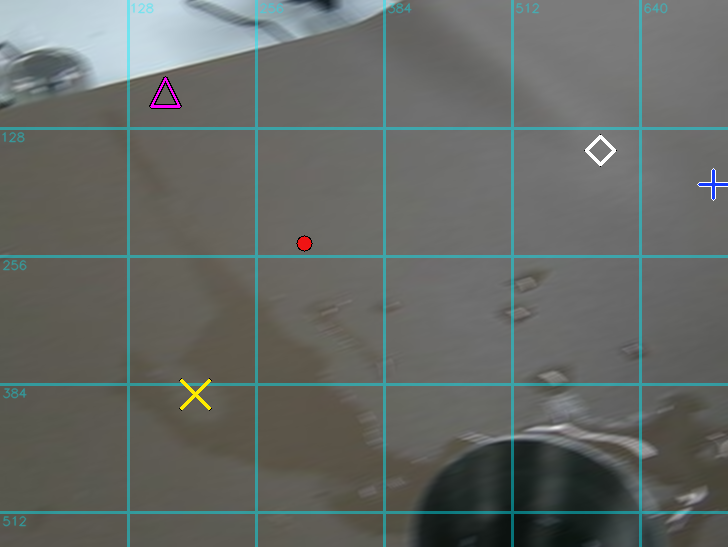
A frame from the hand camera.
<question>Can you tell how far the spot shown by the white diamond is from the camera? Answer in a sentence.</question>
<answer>Relative to the camera, the spot shown by the white diamond sits at a depth of 45.5 cm.</answer>
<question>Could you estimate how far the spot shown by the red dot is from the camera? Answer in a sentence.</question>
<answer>The image puts the spot shown by the red dot at a depth of 40.9 cm.</answer>
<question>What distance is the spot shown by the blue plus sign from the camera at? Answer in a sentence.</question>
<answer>The spot shown by the blue plus sign lies at roughly 42.8 cm from the camera.</answer>
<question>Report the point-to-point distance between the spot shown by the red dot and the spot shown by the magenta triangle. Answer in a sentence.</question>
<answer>The direct distance between the spot shown by the red dot and the spot shown by the magenta triangle works out to 16.2 cm.</answer>
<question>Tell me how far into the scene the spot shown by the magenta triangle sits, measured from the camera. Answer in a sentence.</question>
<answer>Along the camera's viewing axis, the spot shown by the magenta triangle is 51.7 cm out.</answer>
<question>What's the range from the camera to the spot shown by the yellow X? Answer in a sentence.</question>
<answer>The range from the camera to the spot shown by the yellow X is 34.3 cm.</answer>
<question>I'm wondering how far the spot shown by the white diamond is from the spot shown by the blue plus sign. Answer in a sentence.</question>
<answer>The segment joining the spot shown by the blue plus sign and the spot shown by the white diamond has a length of 6.0 cm.</answer>
